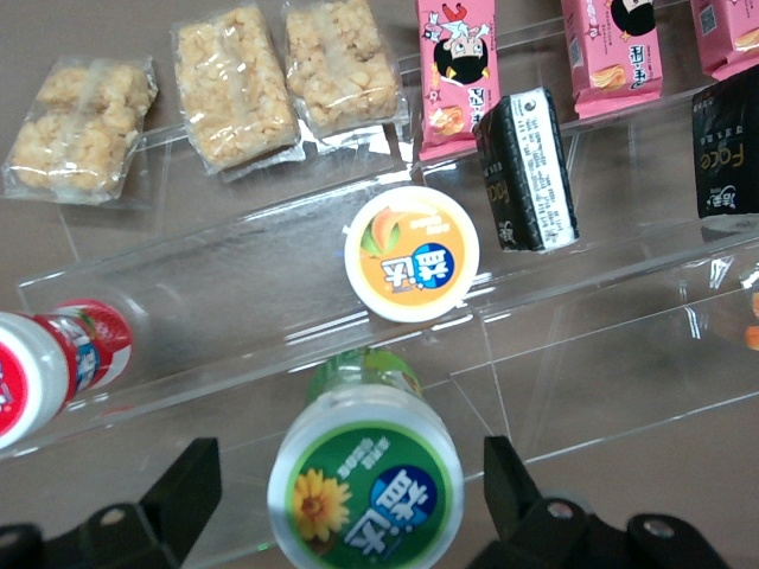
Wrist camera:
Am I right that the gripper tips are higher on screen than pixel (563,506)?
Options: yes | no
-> yes
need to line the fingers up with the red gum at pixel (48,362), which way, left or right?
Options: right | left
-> left
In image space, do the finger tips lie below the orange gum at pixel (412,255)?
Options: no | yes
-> yes
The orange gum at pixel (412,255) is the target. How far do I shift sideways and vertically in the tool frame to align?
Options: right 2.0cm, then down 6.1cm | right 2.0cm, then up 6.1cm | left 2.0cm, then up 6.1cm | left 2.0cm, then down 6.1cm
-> right 2.0cm, then up 6.1cm
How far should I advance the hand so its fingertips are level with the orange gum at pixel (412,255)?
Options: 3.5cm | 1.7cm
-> 3.5cm
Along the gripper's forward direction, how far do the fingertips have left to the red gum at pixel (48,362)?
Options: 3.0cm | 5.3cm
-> 3.0cm
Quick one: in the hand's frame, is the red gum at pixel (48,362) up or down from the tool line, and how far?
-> up 1.9cm
